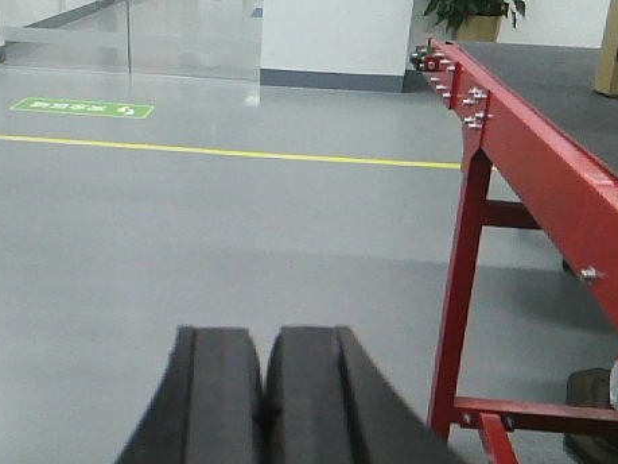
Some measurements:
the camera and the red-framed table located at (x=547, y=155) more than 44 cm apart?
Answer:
Yes
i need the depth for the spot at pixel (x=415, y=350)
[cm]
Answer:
It's roughly 174.7 cm from the lens.
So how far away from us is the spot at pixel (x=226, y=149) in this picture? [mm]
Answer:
About 3074 mm.
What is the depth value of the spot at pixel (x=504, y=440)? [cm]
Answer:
Approximately 130.2 cm.
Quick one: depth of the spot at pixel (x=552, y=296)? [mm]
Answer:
Around 2066 mm.
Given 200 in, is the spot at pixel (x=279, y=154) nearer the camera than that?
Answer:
Yes
